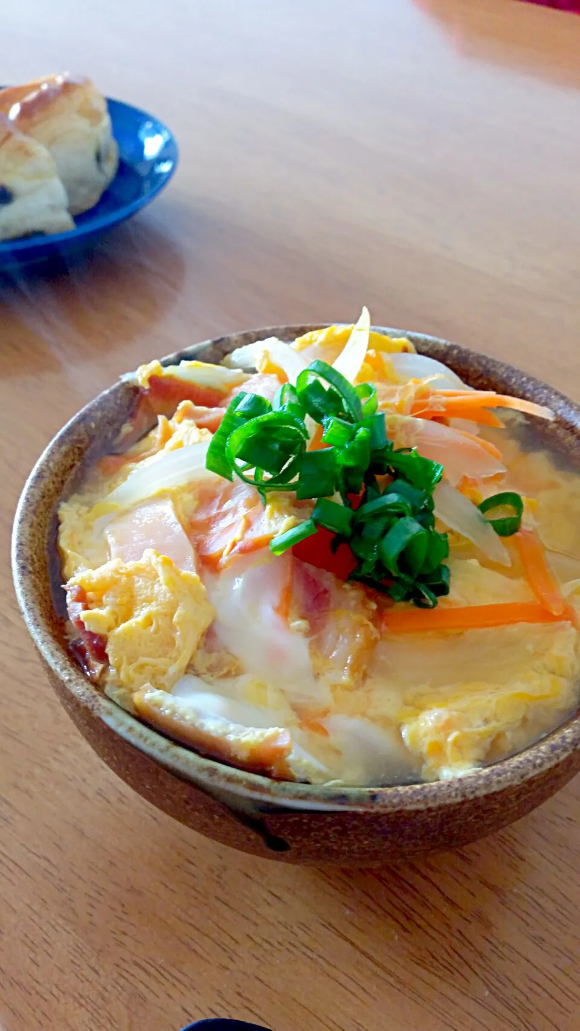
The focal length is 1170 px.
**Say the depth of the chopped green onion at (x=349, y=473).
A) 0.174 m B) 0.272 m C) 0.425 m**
B)

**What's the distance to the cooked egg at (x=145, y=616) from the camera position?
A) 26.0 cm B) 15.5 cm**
A)

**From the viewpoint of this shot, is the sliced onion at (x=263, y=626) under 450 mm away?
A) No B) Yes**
B)

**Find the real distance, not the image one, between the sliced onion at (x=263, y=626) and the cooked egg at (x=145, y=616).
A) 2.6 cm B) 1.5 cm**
A)

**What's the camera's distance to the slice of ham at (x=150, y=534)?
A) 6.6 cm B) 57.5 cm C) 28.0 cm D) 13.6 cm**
C)

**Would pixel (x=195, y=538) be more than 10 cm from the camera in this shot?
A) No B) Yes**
B)

